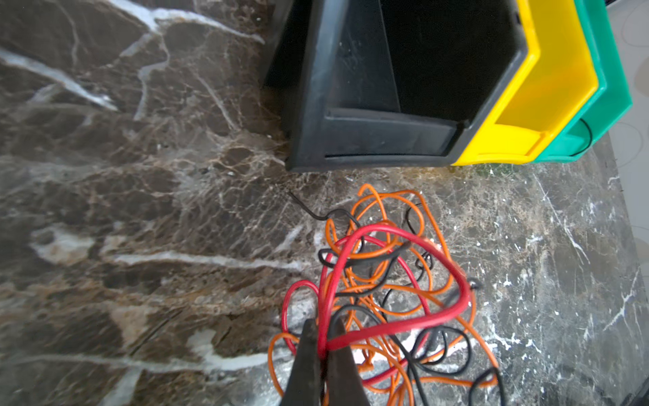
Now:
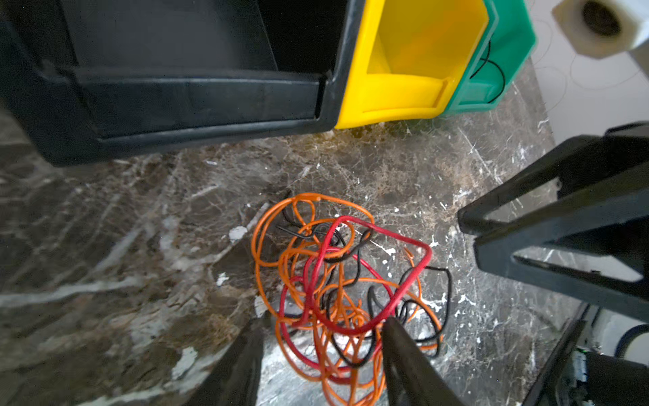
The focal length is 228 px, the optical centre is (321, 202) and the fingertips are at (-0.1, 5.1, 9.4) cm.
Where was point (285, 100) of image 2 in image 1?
[429, 140]
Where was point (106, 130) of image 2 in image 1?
[327, 151]
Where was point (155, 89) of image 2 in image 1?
[363, 126]
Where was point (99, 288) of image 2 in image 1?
[277, 266]
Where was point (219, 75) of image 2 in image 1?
[398, 118]
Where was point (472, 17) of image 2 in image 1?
[581, 82]
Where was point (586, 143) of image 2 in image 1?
out of view
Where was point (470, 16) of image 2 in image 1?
[579, 81]
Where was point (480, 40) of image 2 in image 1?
[586, 102]
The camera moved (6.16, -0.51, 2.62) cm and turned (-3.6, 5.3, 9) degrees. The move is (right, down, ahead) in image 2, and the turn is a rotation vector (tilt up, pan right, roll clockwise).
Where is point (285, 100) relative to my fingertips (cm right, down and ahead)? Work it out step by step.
Match in image 1: (429, 140)
Lens distortion: small
Without the rotation = (429, 140) rotated by (3.6, -5.3, -9) degrees = (394, 113)
Disparity in x = 394 − 285 = 109 px
Pixels from centre = 394 − 321 = 73 px
Depth = (focal length × move right − pixels from centre × move ahead) / disparity = (228 × 6.16 − 73 × 2.62) / 109 = (1404.48 − 191.26) / 109 = 1213.22 / 109 = 11.1 cm
Right of the camera ≈ -1.8 cm
Down from the camera ≈ -4.6 cm
From the fingertips = (right, down, depth) − fingertips = (-1.8, -4.6, 11.1) − (-0.1, 5.1, 9.4) = (-1.7, -9.7, 1.7) cm
Would the fingertips close on that exact spot? no
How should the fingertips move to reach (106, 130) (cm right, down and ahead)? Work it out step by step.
Match in image 1: (327, 151)
Lens distortion: small
Without the rotation = (327, 151) rotated by (3.6, -5.3, -9) degrees = (297, 137)
Disparity in x = 297 − 106 = 191 px
Pixels from centre = 297 − 321 = -24 px
Depth = (focal length × move right − pixels from centre × move ahead) / disparity = (228 × 6.16 − (-24) × 2.62) / 191 = (1404.48 − (-62.88)) / 191 = 1467.36 / 191 = 7.7 cm
Right of the camera = (x − centre x) × depth / focal length = (106 − 321) × 7.7 / 228 = -7.3 cm
Down from the camera = (y − centre y) × depth / focal length = (130 − 202) × 7.7 / 228 = -2.4 cm
From the fingertips = (right, down, depth) − fingertips = (-7.3, -2.4, 7.7) − (-0.1, 5.1, 9.4) = (-7.2, -7.5, -1.7) cm
Would the fingertips close on that exact spot? no
